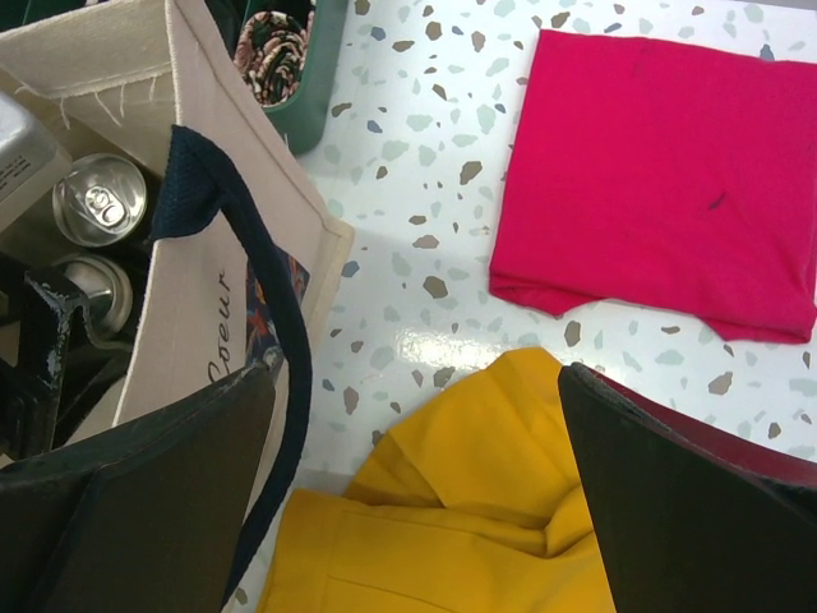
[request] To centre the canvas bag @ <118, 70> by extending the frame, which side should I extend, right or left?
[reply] left
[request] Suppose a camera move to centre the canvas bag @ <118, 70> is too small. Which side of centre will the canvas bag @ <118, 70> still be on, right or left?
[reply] left
